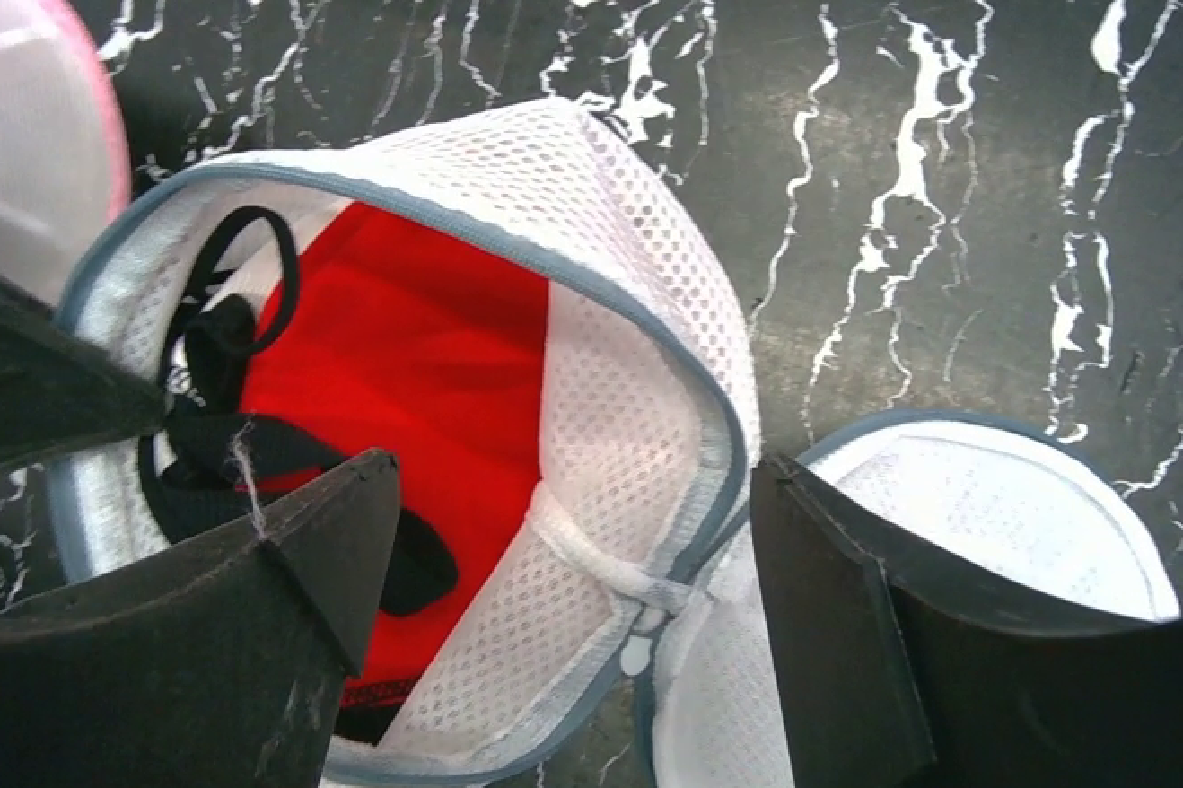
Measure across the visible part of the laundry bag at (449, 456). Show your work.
True span ≈ 17.5 cm
Edge pixels: (57, 525), (755, 403)
Span in the image = sqrt((755 - 57)^2 + (525 - 403)^2) = 709 px
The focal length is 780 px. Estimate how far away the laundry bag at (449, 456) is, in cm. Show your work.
Depth = focal length * true span / span in the image = 780 * 17.5 / 709 = 19.3 cm
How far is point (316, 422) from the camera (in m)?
0.203
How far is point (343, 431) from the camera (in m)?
0.204
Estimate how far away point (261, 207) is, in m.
0.192
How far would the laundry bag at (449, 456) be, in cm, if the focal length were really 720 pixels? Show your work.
Depth = focal length * true span / span in the image = 720 * 17.5 / 709 = 17.8 cm
